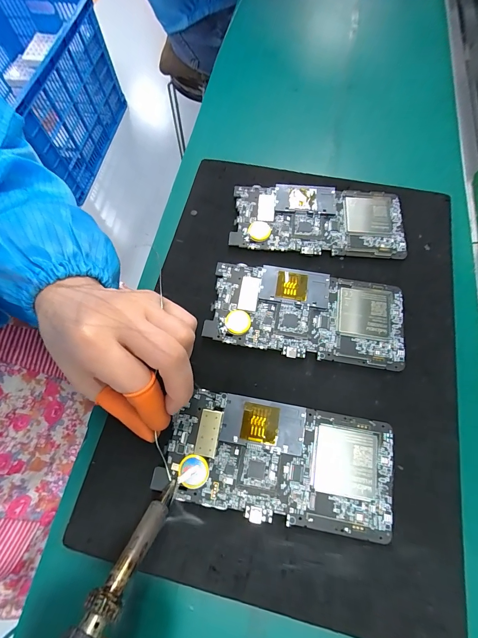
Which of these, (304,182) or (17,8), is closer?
(304,182)

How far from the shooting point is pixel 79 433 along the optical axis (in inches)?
12.73

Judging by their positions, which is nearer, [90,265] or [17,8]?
[90,265]

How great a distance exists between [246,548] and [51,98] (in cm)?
146.1

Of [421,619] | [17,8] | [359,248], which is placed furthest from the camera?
[17,8]

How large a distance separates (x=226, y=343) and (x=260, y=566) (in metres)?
0.14

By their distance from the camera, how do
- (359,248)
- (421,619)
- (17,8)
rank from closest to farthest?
(421,619), (359,248), (17,8)

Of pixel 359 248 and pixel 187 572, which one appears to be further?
pixel 359 248

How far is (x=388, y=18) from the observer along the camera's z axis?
1.484 ft

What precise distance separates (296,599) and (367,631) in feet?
0.14

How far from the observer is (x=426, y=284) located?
0.810ft

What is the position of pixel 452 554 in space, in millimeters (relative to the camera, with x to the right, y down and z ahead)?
(133, 146, 185)

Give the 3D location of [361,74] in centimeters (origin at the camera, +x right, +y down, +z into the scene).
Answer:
(24.6, -48.9, 59.6)

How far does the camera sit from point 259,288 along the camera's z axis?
0.25m

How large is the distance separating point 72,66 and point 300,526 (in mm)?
1584

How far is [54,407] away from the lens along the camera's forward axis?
0.30 meters

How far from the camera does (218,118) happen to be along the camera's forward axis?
916mm

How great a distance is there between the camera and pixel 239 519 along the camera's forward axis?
192mm

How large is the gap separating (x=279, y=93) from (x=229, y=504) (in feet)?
2.85

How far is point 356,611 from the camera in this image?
0.18 metres

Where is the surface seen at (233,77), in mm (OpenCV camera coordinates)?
(-15, -642, 790)

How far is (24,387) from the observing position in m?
0.28
